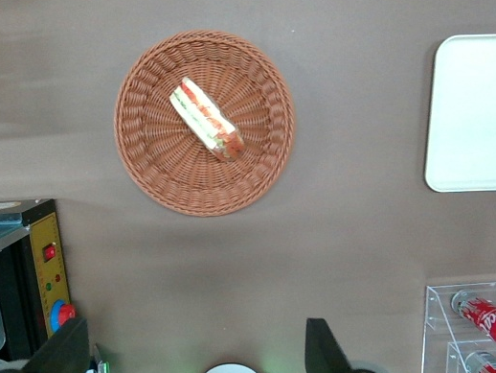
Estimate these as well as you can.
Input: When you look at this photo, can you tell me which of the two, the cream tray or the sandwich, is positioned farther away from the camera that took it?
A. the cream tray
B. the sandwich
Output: A. the cream tray
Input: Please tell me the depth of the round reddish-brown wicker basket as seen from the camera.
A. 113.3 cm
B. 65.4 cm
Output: B. 65.4 cm
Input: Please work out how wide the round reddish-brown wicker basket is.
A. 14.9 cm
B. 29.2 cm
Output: B. 29.2 cm
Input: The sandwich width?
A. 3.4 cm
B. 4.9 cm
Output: B. 4.9 cm
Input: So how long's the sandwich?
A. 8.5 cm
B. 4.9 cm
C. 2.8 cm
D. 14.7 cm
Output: D. 14.7 cm
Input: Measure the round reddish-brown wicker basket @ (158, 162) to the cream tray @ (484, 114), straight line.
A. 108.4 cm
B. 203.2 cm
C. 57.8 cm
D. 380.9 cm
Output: C. 57.8 cm
